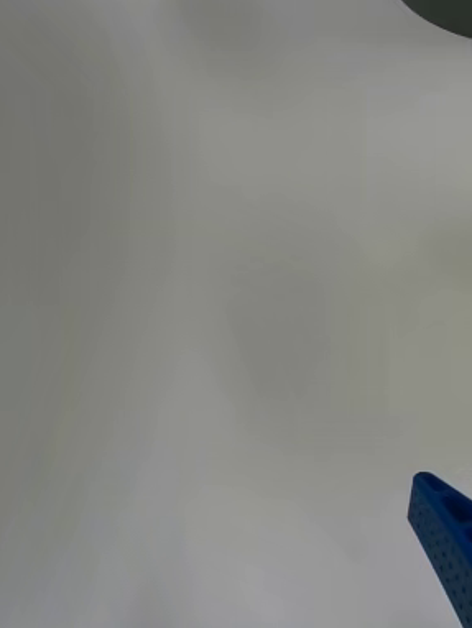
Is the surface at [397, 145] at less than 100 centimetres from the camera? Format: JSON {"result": true}
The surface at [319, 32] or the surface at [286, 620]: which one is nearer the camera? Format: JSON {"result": "surface at [286, 620]"}
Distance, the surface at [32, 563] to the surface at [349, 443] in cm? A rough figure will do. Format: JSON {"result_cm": 18}
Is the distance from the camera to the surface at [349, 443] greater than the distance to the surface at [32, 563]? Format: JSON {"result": true}
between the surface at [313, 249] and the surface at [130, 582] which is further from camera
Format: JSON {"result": "surface at [313, 249]"}
